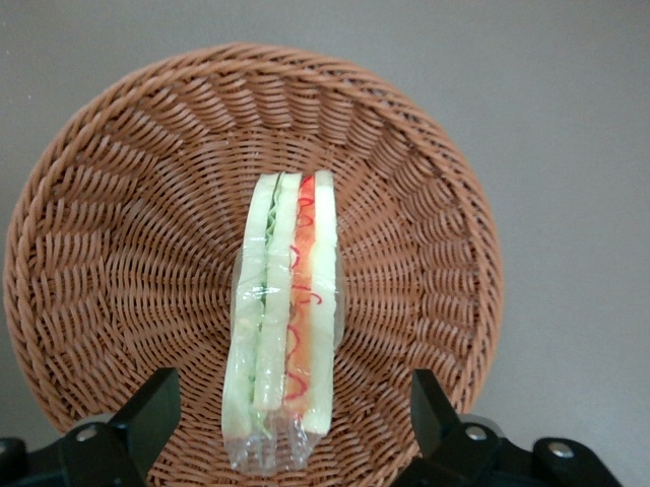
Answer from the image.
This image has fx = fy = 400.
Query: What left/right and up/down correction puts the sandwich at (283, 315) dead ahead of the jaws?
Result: 0.8cm to the left, 1.8cm up
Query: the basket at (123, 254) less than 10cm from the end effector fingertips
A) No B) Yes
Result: A) No
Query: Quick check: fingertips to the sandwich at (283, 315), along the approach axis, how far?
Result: 2.4cm
